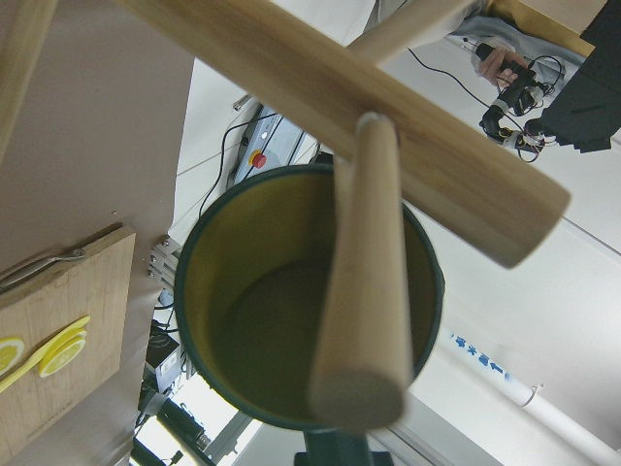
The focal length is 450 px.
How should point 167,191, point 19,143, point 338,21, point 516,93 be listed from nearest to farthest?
point 19,143, point 167,191, point 338,21, point 516,93

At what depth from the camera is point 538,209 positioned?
0.257 ft

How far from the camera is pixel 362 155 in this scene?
0.076 metres

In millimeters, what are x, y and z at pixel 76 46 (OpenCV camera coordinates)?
(-164, -133, 315)

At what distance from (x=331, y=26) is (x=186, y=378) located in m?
1.256

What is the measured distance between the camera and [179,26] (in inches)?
3.79

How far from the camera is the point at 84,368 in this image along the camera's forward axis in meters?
0.608

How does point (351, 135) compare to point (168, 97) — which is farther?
point (168, 97)

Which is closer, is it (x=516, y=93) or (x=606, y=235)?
(x=516, y=93)

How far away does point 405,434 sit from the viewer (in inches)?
20.70

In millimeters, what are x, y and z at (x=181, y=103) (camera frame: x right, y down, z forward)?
(-131, -134, 458)

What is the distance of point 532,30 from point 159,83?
121.0cm

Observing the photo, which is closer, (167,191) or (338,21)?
(167,191)

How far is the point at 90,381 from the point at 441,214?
27.30 inches

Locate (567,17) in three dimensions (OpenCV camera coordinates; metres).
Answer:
(0.445, -0.378, 0.780)

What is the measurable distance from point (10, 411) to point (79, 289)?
17.5 cm

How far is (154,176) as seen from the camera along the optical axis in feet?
1.625

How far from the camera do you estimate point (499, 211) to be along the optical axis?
80 mm

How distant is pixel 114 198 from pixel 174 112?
0.107 metres

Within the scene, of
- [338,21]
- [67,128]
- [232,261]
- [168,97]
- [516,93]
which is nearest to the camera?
[232,261]

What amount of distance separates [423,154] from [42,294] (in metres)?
0.449

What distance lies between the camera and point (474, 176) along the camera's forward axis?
0.080m

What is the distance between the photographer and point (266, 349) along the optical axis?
0.498 ft
